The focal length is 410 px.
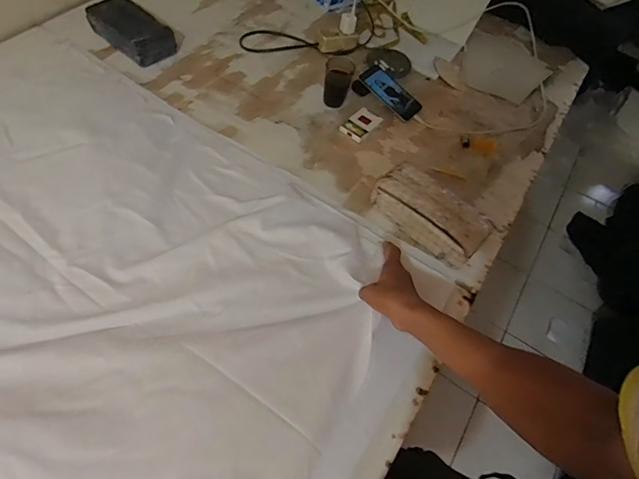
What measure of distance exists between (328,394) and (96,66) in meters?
0.883

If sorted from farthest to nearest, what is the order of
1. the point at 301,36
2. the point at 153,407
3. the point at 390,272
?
the point at 301,36
the point at 390,272
the point at 153,407

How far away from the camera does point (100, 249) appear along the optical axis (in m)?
0.692

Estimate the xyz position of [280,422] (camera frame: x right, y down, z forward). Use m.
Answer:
(-0.053, 0.247, 0.560)

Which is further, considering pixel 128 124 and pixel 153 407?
pixel 128 124

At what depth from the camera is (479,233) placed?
0.741 metres

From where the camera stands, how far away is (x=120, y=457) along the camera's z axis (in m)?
0.501

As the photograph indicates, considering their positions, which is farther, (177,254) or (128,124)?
(128,124)

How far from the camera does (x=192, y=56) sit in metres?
0.978

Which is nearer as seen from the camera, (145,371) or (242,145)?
(145,371)

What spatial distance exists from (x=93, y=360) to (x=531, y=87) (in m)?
1.173

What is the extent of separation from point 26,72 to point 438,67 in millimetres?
1008

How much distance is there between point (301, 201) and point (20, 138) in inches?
22.27

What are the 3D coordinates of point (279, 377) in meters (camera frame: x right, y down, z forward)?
(-0.059, 0.199, 0.596)

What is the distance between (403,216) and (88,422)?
1.960 ft

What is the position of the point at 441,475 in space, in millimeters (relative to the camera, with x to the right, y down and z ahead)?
(229, 447, 800)

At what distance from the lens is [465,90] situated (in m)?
1.074

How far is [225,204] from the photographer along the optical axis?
30.34 inches

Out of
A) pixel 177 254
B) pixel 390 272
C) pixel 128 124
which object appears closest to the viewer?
pixel 390 272

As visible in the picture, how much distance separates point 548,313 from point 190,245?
1603mm

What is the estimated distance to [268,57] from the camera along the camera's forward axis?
1032 millimetres

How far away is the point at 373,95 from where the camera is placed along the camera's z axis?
0.978m

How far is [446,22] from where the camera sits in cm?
114.3
